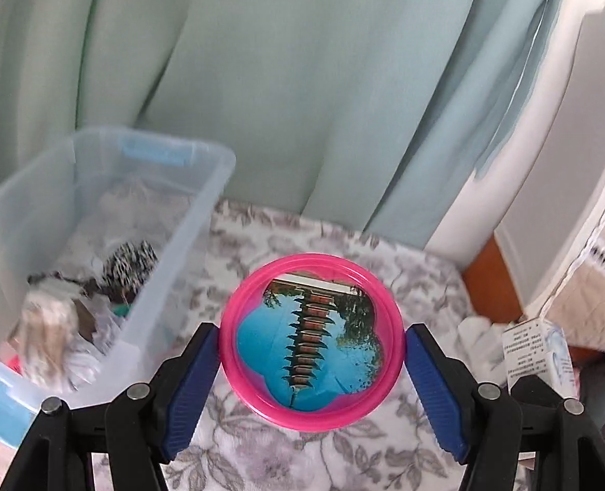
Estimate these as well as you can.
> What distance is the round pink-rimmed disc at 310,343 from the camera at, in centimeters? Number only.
11.4
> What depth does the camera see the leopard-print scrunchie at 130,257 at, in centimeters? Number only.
34.6
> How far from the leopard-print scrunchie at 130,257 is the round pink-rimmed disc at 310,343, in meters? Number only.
0.315
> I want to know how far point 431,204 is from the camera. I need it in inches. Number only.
19.6
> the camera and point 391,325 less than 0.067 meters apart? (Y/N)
N.
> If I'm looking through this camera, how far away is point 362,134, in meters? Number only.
0.399
